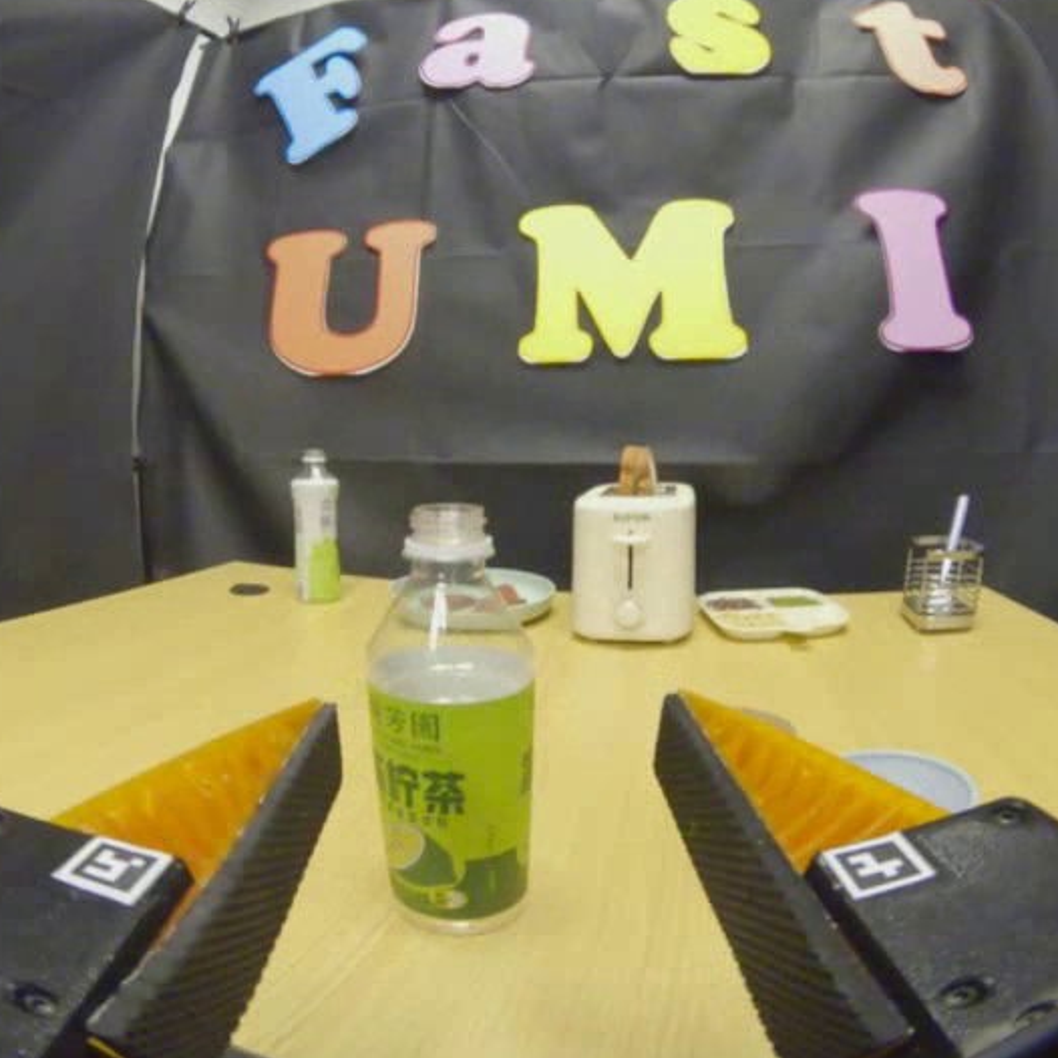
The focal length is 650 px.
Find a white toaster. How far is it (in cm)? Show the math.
Position in the image: (632, 564)
Edge pixels: (572, 562), (694, 562)
Size in the image = 694 − 572 = 122 px
Physical size ≈ 12.2 cm
Depth = focal length × physical size ÷ size in the image = 650 × 12.2 ÷ 122 = 65.0 cm
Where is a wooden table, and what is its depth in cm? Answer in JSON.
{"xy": [43, 698], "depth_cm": 35.9}
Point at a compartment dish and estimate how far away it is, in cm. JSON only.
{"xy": [777, 614], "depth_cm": 62.0}
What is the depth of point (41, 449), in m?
0.919
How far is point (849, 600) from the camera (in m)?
0.698
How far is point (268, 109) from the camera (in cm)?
109.6
